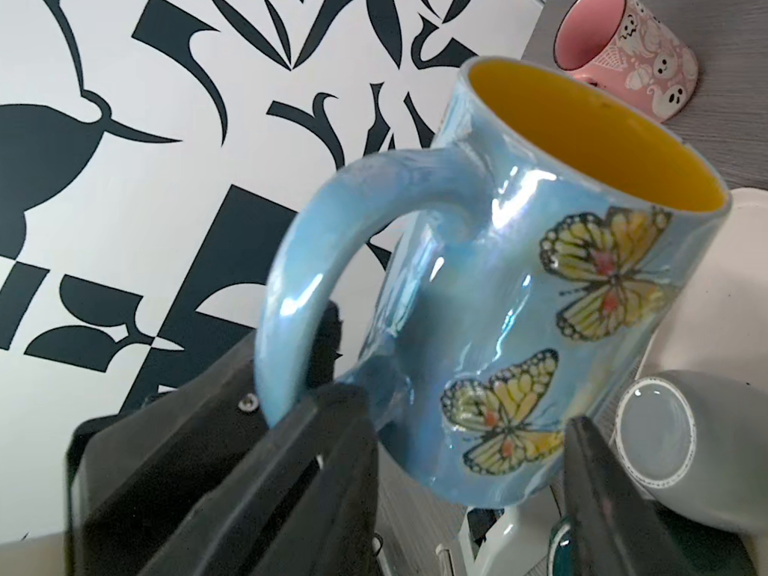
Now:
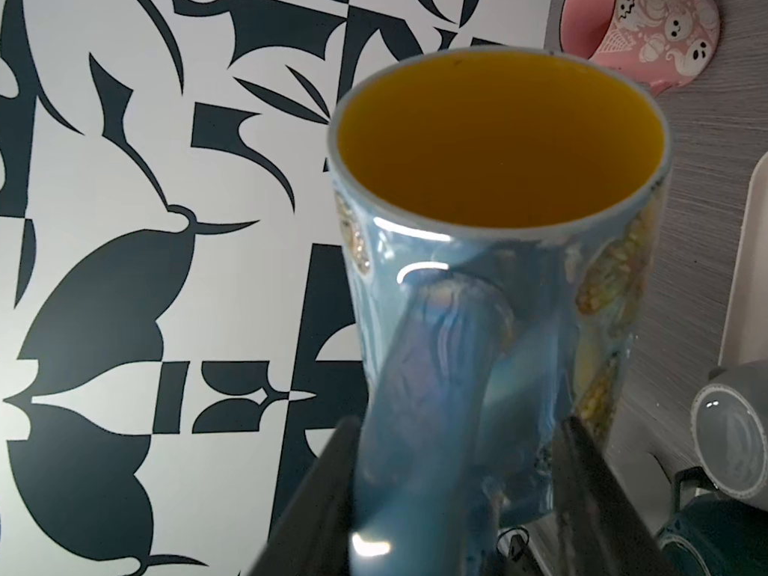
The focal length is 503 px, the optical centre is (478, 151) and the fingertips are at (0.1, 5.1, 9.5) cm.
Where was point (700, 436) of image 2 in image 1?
[625, 424]
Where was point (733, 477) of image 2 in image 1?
[655, 464]
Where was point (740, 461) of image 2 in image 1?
[667, 446]
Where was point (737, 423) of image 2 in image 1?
[671, 411]
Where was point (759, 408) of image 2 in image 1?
[691, 404]
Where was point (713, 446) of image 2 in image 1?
[641, 430]
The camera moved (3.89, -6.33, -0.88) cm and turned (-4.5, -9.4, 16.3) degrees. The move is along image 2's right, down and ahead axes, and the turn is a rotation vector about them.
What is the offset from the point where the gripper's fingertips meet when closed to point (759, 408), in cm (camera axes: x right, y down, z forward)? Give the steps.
Same point in image 1: (691, 404)
Lens distortion: small
Corrected for the turn = (691, 404) rotated by (4.5, 9.4, -16.3) degrees = (850, 293)
Disparity in y = 293 - 408 = -115 px
Pixels from centre = 293 - 151 = 142 px
Depth = (focal length * move down - pixels from centre * move ahead) / disparity = (503 * (-6.33) - 142 * (-0.88)) / (-115) = (-3183.99 - (-124.96)) / (-115) = -3059.03 / (-115) = 26.6 cm
Right of the camera ~ 14.9 cm
Down from the camera ~ 12.7 cm
Offset = (right, down, depth) - fingertips = (14.9, 12.7, 26.6) - (0.1, 5.1, 9.5) = (14.8, 7.6, 17.1) cm
If I closed now, would that point be between the fingertips? no
